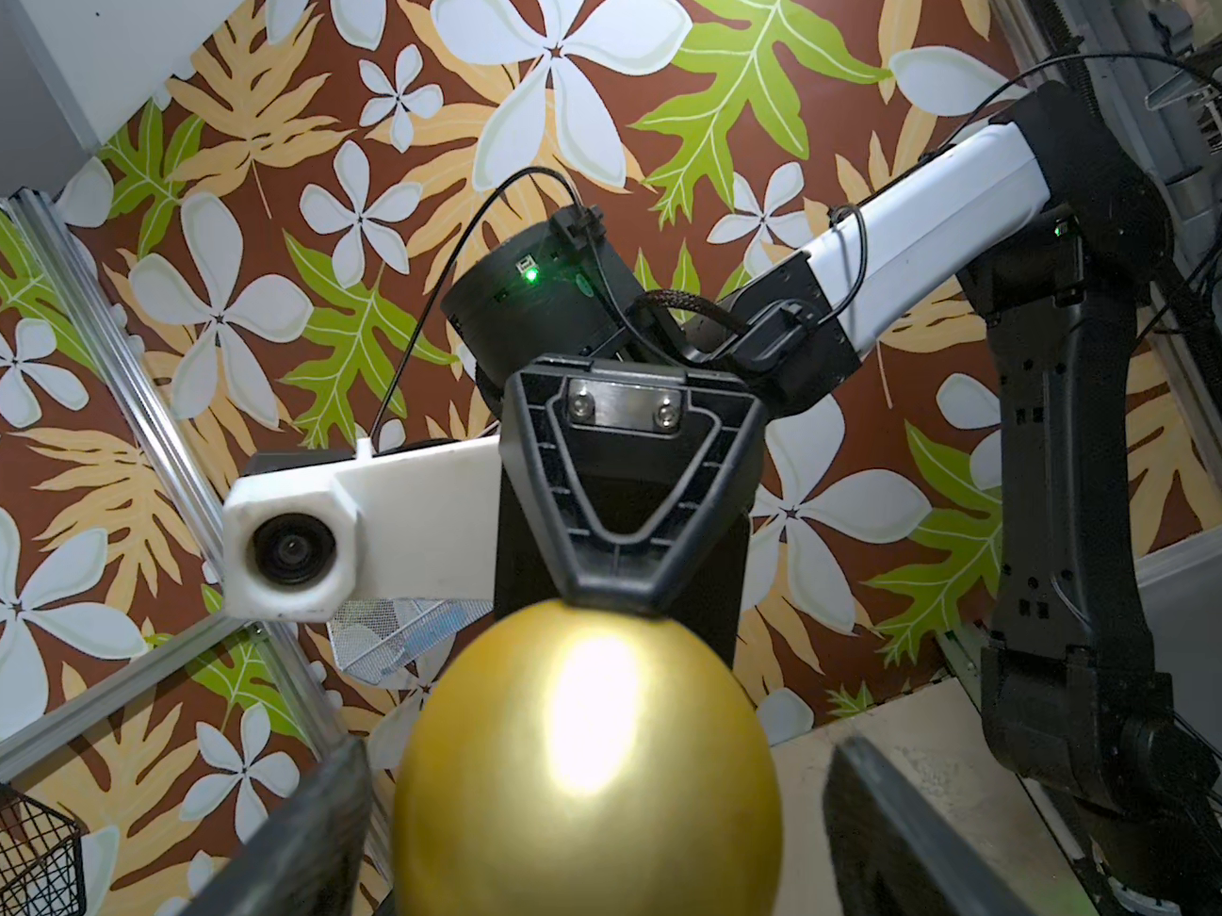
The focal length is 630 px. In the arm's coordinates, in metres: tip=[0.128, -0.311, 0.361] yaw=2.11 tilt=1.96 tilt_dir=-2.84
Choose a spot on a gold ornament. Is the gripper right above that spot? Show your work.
Gold ornament: pixel (590, 798)
Where the gripper would land: (602, 776)
Error right in the picture ~ 0.001 m
Error up in the picture ~ -0.016 m
Picture right, in the arm's axes = (cos(yaw), sin(yaw)) = (cos(2.11), sin(2.11)) = (-0.513, 0.858)
Picture up, in the arm's axes = (-sin(yaw), cos(yaw)) = (-0.858, -0.513)
Move = error right * picture right + error up * picture up = 0.001 * (-0.513, 0.858) + (-0.016) * (-0.858, -0.513) = (0.013, 0.009) m
Goal = tip + move = (0.128, -0.311) + (0.013, 0.009) = (0.141, -0.302) m
Length of the move = sqrt(0.013**2 + 0.009**2) = 0.016 m
Lined up (within 0.02 m)? 0.016 < 0.02, so yes
